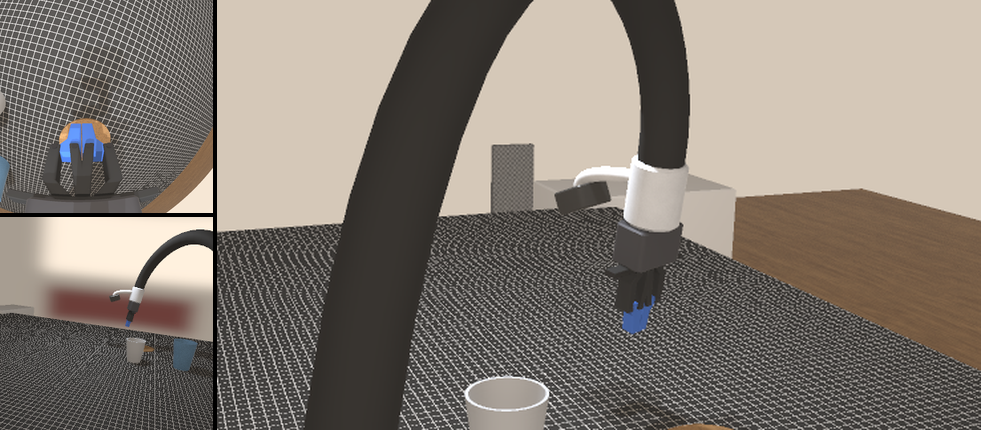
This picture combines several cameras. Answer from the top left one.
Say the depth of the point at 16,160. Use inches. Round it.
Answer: 9 in, roughly.
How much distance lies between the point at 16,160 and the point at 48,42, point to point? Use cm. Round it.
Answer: roughly 27 cm
